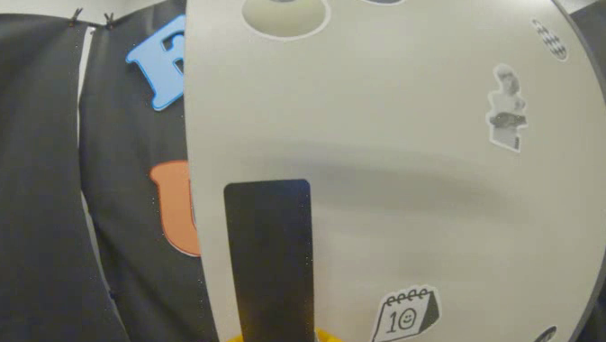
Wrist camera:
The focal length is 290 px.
Compute the depth of the spot at <168, 312> in camera coordinates.
[a] 691 mm
[b] 439 mm
[c] 279 mm
[d] 177 mm
a
Identify whichever of the spot at <152, 185> and the spot at <254, 253> lies farther from the camera.
[a] the spot at <152, 185>
[b] the spot at <254, 253>
a
From the spot at <168, 312>, how far is the spot at <131, 120>?
[a] 670 mm
[b] 1328 mm
a
Identify the one closer to the camera: the spot at <280, 317> or the spot at <131, 120>.
[a] the spot at <131, 120>
[b] the spot at <280, 317>
b
What's the distance from my viewpoint to the spot at <41, 236>?
[a] 130 mm
[b] 547 mm
[c] 267 mm
b
